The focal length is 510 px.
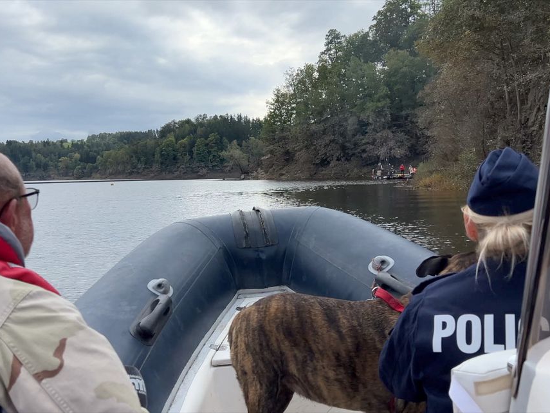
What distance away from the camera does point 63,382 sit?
959mm

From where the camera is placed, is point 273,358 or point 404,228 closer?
point 273,358

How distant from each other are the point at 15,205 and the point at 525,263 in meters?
1.20

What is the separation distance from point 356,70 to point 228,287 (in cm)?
4610

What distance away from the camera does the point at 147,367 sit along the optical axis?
241 cm

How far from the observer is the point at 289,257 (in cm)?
384

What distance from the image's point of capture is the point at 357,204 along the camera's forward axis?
1921 cm

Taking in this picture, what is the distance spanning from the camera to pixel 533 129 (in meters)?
17.7

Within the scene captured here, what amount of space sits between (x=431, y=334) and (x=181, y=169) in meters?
74.0

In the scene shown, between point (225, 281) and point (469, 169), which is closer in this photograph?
point (225, 281)

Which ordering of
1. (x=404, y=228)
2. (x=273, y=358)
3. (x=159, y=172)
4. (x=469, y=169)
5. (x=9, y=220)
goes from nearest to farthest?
(x=9, y=220) → (x=273, y=358) → (x=404, y=228) → (x=469, y=169) → (x=159, y=172)

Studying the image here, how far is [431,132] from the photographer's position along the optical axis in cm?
2618

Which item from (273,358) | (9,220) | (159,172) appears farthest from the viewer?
(159,172)

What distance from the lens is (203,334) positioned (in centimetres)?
311

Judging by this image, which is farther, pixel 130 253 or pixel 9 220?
pixel 130 253

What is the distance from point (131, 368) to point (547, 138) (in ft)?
5.62

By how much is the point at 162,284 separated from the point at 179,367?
0.47 m

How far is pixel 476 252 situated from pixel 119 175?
7507cm

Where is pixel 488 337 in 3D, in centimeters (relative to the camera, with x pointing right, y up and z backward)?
(51, -31, -124)

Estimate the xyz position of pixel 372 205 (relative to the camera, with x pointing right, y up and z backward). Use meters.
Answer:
(3.55, 0.05, -18.81)

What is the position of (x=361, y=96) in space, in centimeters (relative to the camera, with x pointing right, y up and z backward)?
(777, 993, -4643)

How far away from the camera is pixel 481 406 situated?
0.83m

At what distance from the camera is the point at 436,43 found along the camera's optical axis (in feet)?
65.6
